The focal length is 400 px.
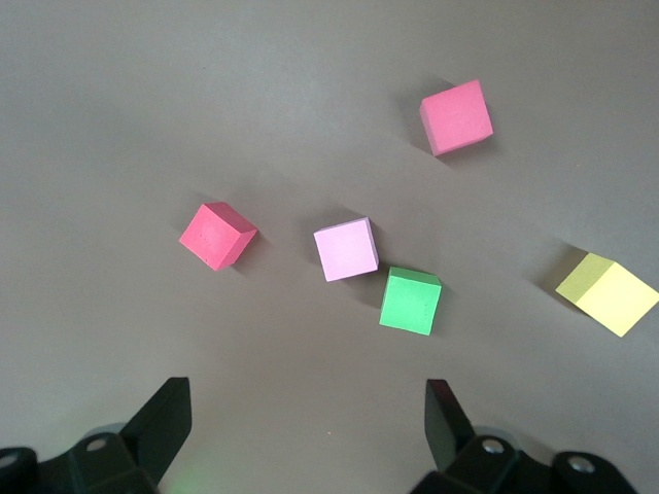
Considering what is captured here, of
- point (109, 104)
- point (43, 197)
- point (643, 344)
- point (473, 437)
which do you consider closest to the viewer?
point (473, 437)

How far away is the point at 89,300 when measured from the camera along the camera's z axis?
606 mm

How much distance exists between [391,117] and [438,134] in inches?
3.25

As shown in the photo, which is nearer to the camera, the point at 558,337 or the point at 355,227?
the point at 355,227

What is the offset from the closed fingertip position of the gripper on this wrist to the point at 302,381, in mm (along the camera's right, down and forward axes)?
(-33, 123, 405)

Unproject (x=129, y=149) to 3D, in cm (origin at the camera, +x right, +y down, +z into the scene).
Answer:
(-28.5, -14.2, 55.6)

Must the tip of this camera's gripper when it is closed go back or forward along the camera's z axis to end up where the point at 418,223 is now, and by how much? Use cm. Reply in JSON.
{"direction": "forward", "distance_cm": 34.4}

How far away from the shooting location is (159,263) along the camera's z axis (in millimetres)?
576

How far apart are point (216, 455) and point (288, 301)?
0.921 feet

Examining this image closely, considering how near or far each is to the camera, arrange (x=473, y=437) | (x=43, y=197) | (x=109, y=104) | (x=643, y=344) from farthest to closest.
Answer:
1. (x=43, y=197)
2. (x=109, y=104)
3. (x=643, y=344)
4. (x=473, y=437)

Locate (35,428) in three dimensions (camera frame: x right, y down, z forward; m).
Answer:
(-0.497, 0.297, 0.663)

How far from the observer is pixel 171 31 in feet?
1.705

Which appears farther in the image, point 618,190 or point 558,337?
point 558,337

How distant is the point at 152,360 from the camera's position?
60.5cm

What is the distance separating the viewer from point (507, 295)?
19.87 inches

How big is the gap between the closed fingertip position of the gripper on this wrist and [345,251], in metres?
0.310

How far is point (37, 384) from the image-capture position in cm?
64.7

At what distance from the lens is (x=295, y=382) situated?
22.49 inches

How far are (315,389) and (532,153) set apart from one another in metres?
0.420

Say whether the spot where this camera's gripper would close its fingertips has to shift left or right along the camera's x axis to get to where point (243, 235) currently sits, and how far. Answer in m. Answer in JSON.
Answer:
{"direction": "left", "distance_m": 0.101}

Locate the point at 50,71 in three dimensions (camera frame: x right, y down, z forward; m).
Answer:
(-0.395, -0.252, 0.555)

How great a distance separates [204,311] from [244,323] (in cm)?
6.3

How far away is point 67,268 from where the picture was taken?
23.72 inches

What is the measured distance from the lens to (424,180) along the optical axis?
49.9 centimetres

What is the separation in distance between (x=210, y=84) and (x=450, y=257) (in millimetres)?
385

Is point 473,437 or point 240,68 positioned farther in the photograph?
point 240,68

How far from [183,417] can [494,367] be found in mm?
470
